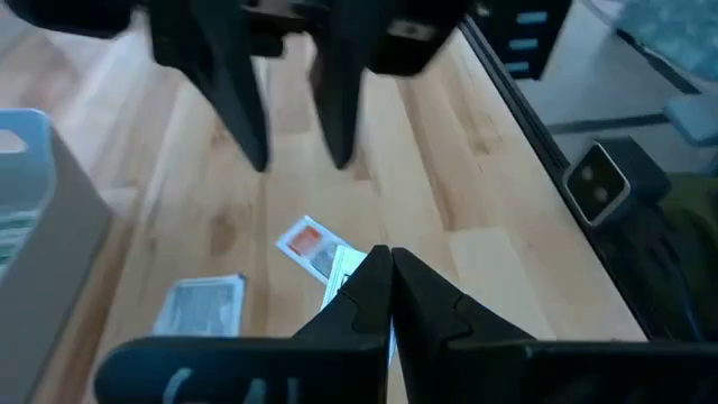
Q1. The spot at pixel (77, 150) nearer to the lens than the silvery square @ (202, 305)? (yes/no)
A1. No.

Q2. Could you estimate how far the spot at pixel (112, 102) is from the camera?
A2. 36.3 cm.

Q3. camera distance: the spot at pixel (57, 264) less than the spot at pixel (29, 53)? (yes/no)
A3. Yes.

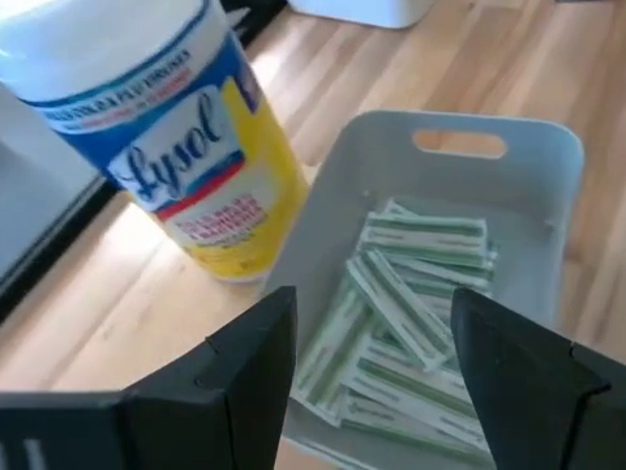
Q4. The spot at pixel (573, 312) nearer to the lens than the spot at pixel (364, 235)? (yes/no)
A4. Yes.

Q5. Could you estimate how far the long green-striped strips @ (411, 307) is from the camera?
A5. 26.0 cm.

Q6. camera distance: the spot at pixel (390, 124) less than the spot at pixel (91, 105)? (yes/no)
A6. No.

